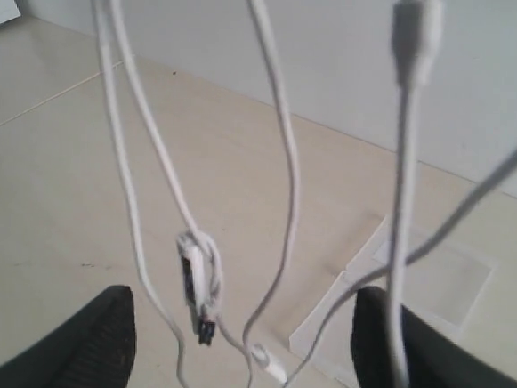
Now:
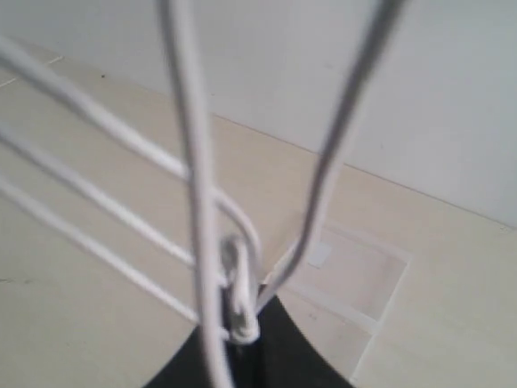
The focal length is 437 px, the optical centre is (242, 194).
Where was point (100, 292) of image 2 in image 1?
[175, 281]
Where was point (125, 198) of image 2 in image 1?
[198, 191]
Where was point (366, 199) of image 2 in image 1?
[445, 200]
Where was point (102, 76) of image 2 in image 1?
[174, 74]
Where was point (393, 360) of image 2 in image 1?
hidden
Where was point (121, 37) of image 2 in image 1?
[195, 35]
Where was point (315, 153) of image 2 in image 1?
[390, 151]
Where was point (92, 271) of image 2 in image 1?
[168, 261]
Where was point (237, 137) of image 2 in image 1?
[307, 133]
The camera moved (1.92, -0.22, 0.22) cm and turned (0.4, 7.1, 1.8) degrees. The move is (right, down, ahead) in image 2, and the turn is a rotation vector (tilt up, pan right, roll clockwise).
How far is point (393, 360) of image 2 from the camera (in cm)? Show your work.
In image 1: hidden, so can't triangulate
Depth ≈ 37.8 cm
